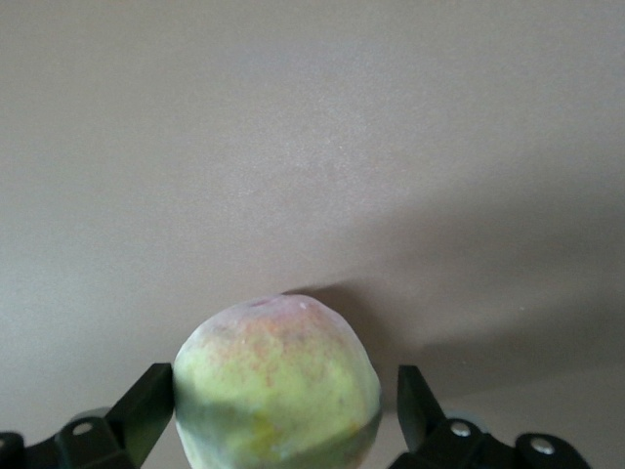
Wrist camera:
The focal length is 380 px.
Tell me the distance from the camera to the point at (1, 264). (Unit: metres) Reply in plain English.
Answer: By my estimate, the point at (1, 264) is 0.241 m from the camera.
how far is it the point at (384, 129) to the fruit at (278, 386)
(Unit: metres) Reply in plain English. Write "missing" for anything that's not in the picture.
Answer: The straight-line distance between the point at (384, 129) and the fruit at (278, 386) is 0.113 m.
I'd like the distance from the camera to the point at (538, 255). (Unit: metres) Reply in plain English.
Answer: The camera is separated from the point at (538, 255) by 0.153 m.
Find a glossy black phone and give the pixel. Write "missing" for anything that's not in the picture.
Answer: missing
